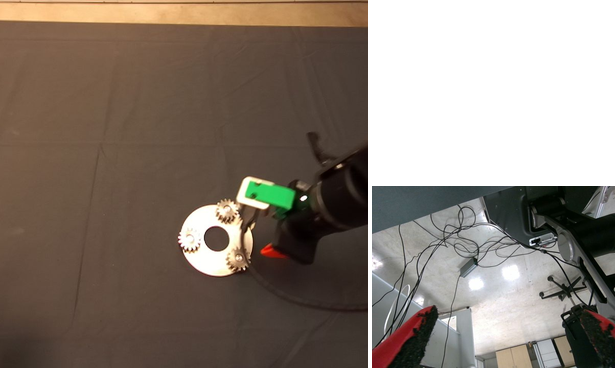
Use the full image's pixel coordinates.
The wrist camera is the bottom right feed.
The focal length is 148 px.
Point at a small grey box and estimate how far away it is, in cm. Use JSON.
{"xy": [468, 267], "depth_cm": 138.4}
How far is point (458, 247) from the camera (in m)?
1.29
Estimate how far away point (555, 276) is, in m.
1.90
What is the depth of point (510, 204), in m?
0.78
